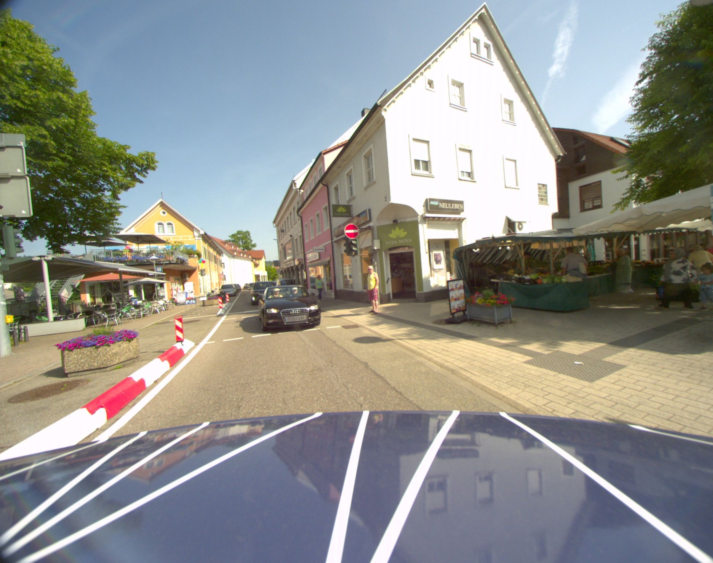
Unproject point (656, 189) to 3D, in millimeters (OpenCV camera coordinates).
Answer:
(8778, -2680, 7391)

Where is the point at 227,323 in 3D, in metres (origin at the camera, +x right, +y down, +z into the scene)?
(-5.43, 1.74, 11.48)

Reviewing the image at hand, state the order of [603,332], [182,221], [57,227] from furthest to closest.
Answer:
[182,221]
[57,227]
[603,332]

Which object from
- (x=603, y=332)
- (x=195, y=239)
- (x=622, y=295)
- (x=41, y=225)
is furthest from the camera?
(x=195, y=239)

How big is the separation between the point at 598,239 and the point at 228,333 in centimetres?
1125

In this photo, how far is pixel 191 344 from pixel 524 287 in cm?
980

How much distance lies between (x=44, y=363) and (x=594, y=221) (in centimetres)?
2507

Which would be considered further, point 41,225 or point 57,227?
point 57,227

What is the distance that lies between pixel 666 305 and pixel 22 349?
1883 cm

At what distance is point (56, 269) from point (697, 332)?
2331 centimetres

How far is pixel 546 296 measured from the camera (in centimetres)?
712

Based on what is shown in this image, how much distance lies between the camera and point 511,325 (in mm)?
6572

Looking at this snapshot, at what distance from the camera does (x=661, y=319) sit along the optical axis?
19.6 ft

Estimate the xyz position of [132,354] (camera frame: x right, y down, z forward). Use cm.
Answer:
(-465, 150, 576)

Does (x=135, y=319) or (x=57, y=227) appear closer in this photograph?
(x=57, y=227)

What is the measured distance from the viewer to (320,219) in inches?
760

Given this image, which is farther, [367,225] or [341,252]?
[341,252]

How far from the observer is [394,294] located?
1268 centimetres

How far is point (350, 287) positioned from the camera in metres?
15.5

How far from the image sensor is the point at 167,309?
20479 millimetres

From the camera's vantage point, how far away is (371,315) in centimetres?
1023

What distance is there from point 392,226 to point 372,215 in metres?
0.94

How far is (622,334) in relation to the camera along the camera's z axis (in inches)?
208
